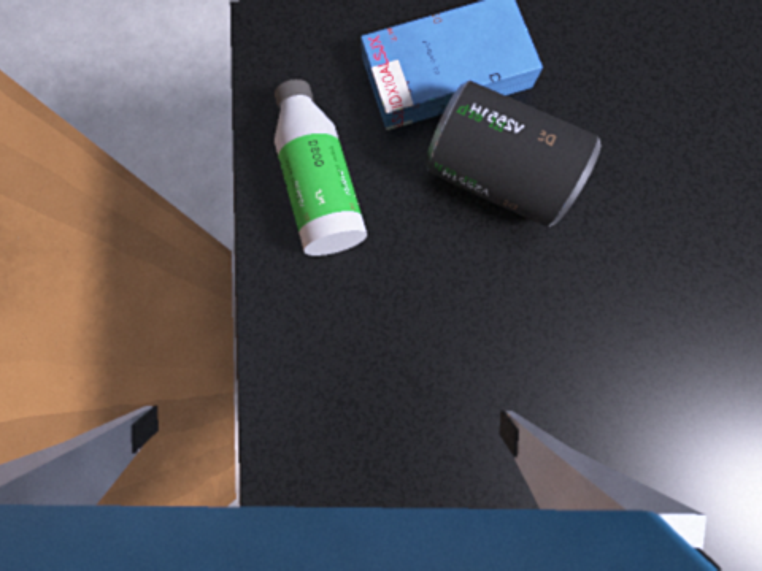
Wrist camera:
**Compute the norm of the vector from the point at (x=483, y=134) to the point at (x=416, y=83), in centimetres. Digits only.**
9.2

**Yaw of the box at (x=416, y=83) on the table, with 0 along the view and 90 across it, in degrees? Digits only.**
78

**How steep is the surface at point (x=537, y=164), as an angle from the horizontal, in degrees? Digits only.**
26

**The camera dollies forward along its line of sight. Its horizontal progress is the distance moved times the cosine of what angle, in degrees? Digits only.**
79

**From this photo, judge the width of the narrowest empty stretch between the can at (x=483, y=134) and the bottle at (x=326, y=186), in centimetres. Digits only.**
6.0

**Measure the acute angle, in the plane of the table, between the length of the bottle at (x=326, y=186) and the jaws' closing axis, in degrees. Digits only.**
73

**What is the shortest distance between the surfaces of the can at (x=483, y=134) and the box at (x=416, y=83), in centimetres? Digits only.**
0.6

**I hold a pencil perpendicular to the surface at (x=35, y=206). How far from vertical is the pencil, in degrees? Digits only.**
90

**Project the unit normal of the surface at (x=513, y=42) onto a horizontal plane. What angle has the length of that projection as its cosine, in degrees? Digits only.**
90

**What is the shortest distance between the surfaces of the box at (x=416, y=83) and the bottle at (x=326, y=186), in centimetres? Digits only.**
4.3

